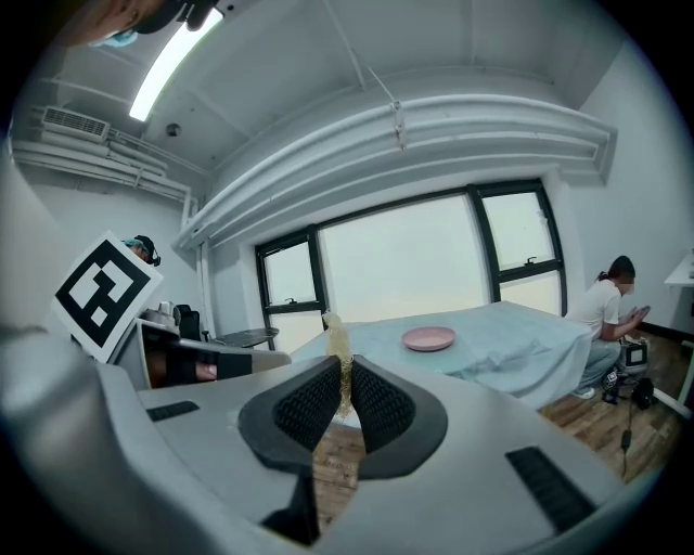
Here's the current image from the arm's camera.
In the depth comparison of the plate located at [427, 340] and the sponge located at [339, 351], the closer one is the sponge.
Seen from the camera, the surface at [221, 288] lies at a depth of 194 cm.
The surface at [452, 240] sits 135 cm from the camera.
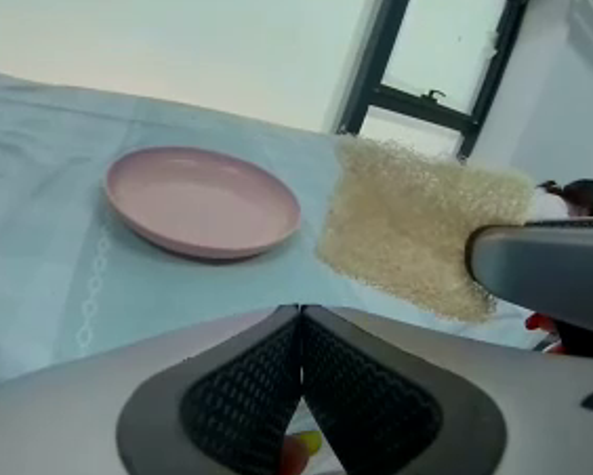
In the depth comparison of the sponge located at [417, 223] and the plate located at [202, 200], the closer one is the sponge.
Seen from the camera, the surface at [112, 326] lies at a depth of 24 cm.
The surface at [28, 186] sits 31 cm from the camera.
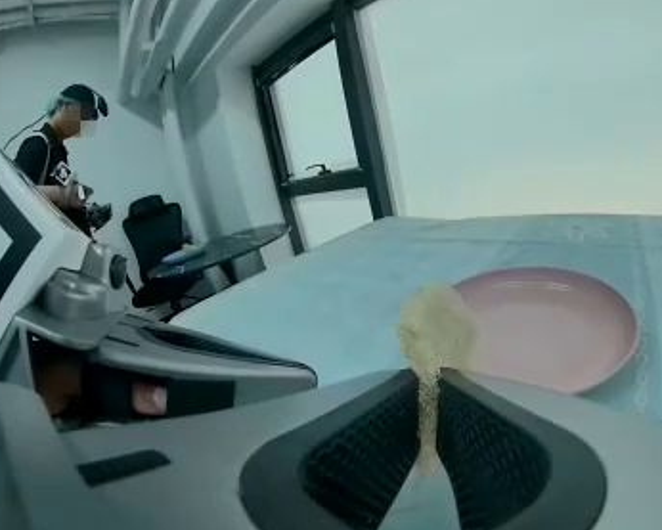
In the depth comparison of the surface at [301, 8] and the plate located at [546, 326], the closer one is the plate located at [546, 326].
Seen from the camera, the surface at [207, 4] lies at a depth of 121 cm.
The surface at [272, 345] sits 46 cm from the camera.
